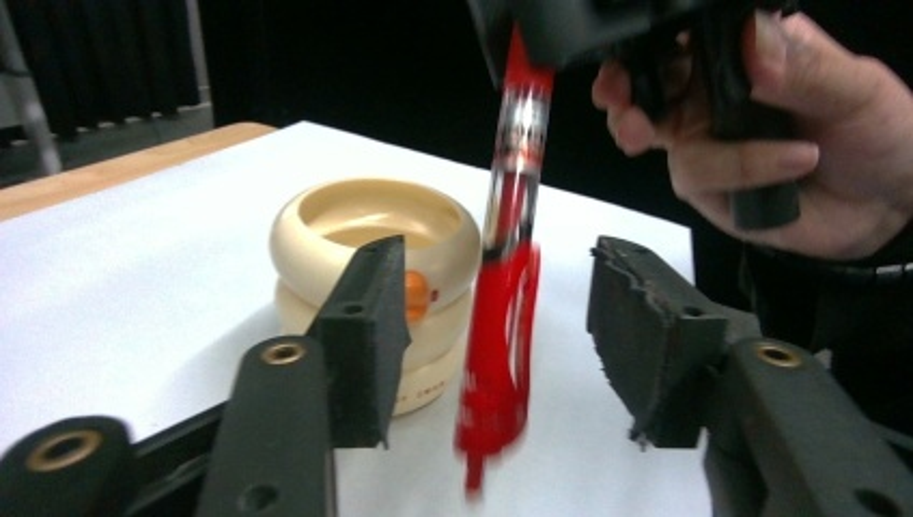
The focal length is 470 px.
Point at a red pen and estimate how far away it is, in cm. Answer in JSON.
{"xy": [496, 375], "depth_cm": 10.9}
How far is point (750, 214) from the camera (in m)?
0.188
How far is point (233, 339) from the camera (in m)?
0.278
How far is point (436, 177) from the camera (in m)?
0.529
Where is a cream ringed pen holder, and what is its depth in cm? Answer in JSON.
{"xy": [347, 212], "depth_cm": 26.3}
